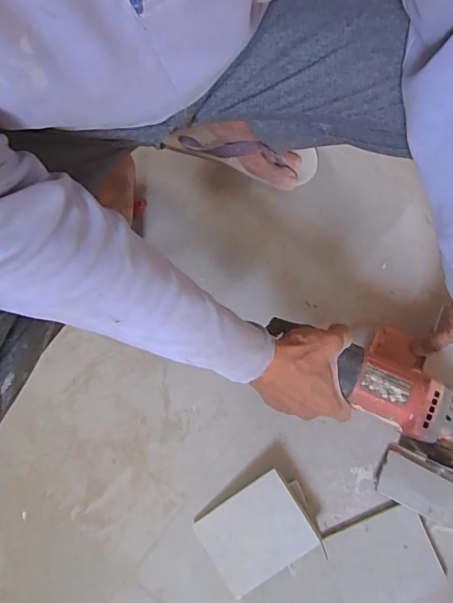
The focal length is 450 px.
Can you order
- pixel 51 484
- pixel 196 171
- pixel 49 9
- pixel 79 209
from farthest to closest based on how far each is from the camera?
1. pixel 196 171
2. pixel 51 484
3. pixel 79 209
4. pixel 49 9

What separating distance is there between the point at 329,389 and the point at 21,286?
268mm

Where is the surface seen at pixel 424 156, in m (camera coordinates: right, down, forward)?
(0.161, -0.118, 0.341)

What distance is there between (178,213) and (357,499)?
43.5cm

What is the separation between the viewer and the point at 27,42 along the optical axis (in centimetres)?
20.2

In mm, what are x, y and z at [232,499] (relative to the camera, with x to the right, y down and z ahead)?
(10, 231, 531)

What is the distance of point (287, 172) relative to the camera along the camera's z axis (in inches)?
24.07

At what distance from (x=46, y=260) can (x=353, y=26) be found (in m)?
0.29

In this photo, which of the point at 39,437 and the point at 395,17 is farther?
the point at 39,437

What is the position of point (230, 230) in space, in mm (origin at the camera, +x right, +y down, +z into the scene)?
(8, -101, 624)

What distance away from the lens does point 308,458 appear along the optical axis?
0.54m

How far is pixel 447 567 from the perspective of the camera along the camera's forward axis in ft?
1.62

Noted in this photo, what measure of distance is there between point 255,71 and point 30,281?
25.4 cm

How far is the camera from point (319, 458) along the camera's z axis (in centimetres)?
54.3

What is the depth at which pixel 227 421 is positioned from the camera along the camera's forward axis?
22.26 inches

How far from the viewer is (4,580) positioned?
0.55 meters

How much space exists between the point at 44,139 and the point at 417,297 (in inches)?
18.13

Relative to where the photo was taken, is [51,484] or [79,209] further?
[51,484]

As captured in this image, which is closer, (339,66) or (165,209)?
(339,66)

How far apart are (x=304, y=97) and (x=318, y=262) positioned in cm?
25.6

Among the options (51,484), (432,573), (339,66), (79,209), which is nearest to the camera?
(79,209)

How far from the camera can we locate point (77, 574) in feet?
1.79

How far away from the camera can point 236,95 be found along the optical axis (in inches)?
15.79
